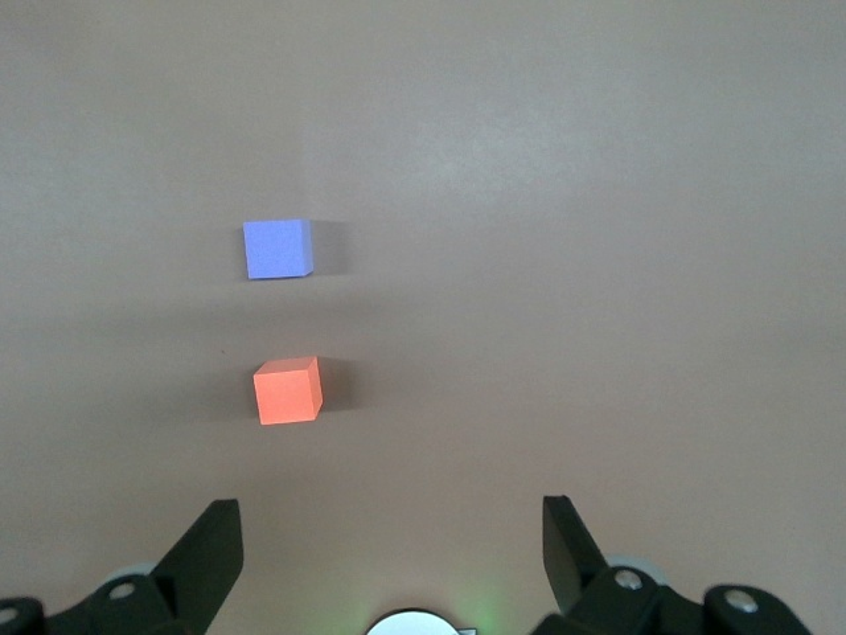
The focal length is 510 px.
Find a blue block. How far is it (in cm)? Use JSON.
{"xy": [278, 244], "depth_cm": 54.2}
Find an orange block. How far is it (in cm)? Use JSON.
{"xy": [288, 396], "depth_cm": 57.5}
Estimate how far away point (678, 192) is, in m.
0.613
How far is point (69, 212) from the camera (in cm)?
58.6
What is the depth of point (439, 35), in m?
0.567
